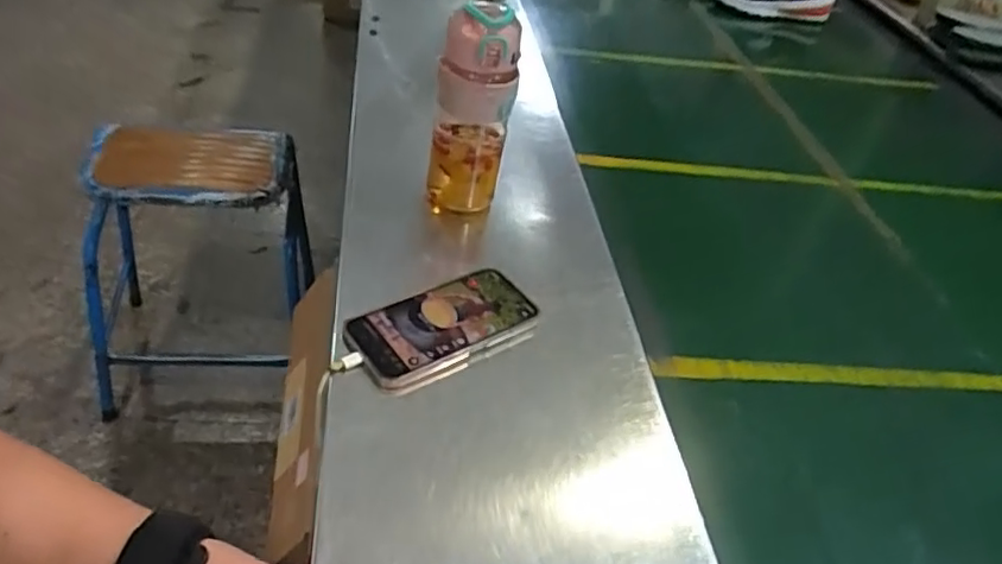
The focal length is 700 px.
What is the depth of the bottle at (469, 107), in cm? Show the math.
Edge pixels: (485, 0), (465, 214)
Real span parallel to the image plane ≈ 21.5 cm
Apparent span = sqrt((485 - 465)^2 + (214 - 0)^2) = 215 px
Depth = focal length * real span / apparent span = 700 * 21.5 / 215 = 70.0 cm
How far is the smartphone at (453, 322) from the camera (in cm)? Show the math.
Edge pixels: (362, 364), (530, 299)
Real span parallel to the image plane ≈ 15.6 cm
Apparent span = sqrt((530 - 362)^2 + (364 - 299)^2) = 180 px
Depth = focal length * real span / apparent span = 700 * 15.6 / 180 = 60.7 cm
